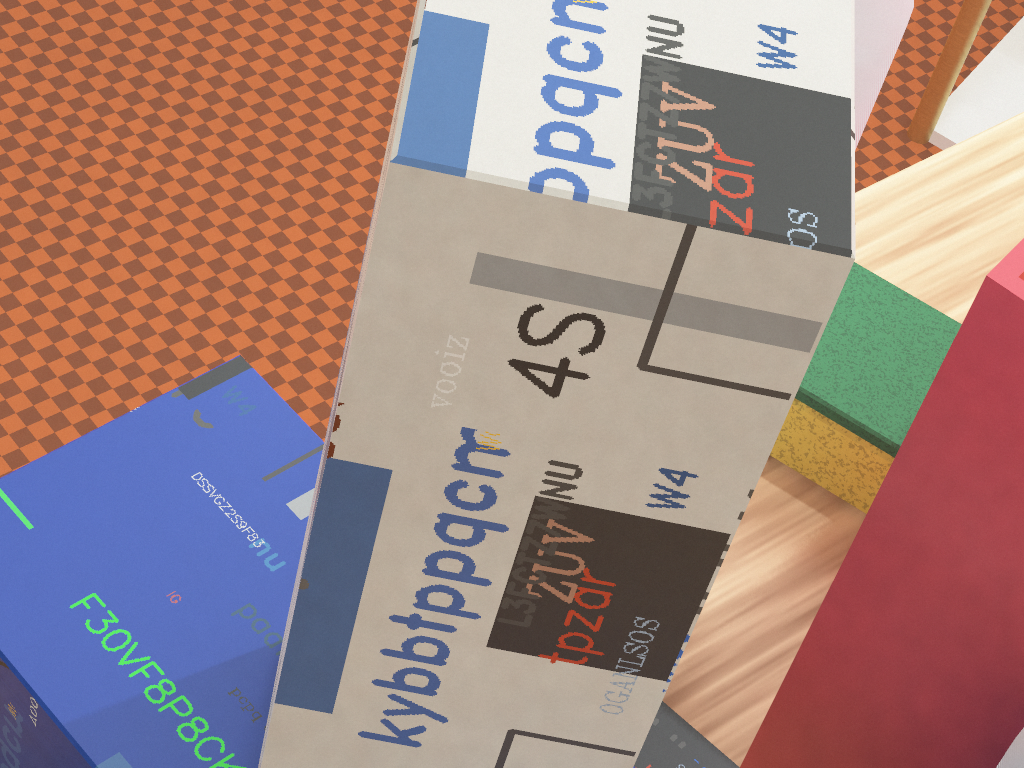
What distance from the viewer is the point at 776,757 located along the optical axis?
679mm

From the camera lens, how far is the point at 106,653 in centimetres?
51.4

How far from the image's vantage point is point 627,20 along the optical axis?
348 millimetres

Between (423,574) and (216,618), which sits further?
(216,618)

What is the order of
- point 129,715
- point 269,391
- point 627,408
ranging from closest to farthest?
point 627,408 → point 129,715 → point 269,391

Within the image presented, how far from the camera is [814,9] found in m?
0.358

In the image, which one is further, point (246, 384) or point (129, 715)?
point (246, 384)

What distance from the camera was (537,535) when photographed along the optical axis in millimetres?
377

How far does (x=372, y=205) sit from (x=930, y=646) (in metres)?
1.299

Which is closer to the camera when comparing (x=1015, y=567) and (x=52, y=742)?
(x=52, y=742)

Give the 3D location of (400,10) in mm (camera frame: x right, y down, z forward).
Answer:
(-96, -322, 2035)

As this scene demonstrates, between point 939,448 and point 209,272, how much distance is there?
127.2 centimetres

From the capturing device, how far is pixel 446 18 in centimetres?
34.0

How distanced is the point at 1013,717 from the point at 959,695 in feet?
0.051

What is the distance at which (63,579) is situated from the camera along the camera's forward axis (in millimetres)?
524

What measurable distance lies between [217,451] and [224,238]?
128.2 cm

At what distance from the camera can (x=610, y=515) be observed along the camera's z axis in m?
0.372

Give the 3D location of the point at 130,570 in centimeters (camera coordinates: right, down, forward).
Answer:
(-8.5, 4.2, 52.9)

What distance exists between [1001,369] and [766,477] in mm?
235

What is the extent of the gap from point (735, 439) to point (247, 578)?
0.204m

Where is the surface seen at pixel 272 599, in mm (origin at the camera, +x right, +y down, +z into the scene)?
(-54, 48, 531)

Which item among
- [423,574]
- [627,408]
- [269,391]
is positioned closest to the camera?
[627,408]

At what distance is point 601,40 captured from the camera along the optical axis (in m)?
0.344
